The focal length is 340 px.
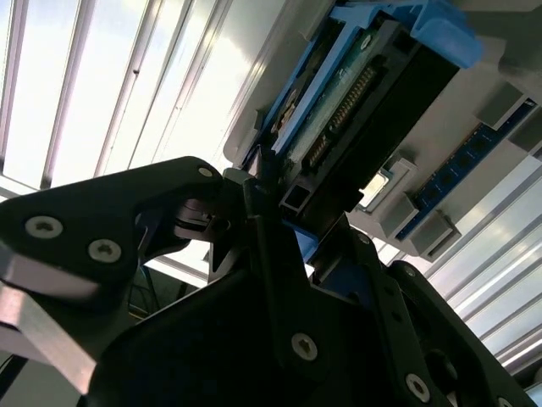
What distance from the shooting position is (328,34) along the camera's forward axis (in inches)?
6.89

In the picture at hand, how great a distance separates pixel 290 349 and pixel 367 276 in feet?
0.137

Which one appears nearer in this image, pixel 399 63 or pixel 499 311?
pixel 399 63

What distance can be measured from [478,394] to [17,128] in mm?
336

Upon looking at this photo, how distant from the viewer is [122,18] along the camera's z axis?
22.7 cm

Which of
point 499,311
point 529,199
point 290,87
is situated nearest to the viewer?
point 290,87

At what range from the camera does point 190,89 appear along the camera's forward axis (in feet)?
0.822

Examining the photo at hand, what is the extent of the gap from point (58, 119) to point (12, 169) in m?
0.071

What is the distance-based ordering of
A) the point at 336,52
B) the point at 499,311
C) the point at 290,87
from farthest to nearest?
1. the point at 499,311
2. the point at 290,87
3. the point at 336,52

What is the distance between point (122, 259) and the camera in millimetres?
67

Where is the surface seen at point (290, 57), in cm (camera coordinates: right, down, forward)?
(1.4, -9.9, 22.9)

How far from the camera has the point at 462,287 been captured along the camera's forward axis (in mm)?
346

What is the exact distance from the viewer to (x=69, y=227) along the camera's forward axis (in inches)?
2.69

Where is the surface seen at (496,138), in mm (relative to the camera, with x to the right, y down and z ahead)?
(157, -44, 230)

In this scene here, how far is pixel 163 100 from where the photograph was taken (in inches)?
10.07

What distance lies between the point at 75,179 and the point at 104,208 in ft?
0.867

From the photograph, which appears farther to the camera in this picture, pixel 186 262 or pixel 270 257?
pixel 186 262

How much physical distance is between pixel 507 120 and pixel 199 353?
0.833 ft

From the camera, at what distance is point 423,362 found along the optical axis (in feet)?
0.249

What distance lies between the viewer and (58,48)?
0.238 metres

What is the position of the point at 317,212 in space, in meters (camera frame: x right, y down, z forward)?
(0.016, 0.004, 0.114)

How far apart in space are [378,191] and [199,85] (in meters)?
0.160
